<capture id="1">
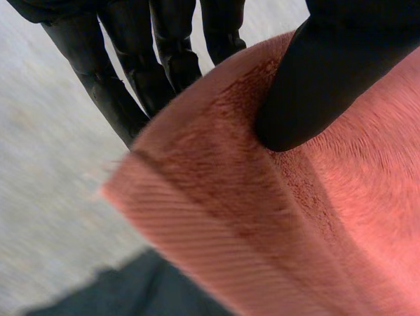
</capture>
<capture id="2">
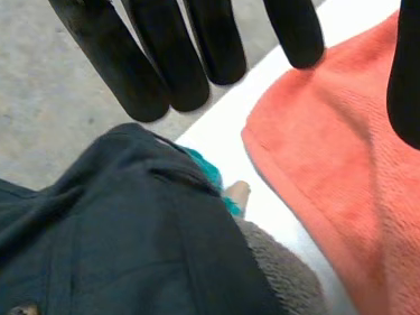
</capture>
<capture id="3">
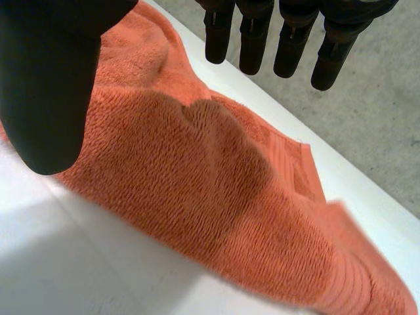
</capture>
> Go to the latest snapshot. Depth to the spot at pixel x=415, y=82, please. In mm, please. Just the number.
463
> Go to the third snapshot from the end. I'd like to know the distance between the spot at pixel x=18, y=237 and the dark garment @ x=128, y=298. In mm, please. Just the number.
396
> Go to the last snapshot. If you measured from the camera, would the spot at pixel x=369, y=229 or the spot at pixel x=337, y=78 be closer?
spot at pixel x=369, y=229
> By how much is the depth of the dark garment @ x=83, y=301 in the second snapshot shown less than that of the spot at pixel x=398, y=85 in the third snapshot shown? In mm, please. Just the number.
264
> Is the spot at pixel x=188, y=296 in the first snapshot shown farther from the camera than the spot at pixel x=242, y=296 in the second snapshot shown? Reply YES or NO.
YES
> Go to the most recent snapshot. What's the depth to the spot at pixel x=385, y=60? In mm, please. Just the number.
474
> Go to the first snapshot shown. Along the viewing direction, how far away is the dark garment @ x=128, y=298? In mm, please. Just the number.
329
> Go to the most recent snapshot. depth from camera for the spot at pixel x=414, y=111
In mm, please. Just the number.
474
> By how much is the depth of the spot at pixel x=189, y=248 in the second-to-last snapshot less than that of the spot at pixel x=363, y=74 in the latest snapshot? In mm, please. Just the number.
272
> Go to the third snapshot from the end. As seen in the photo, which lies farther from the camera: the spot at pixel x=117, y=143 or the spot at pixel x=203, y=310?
spot at pixel x=117, y=143
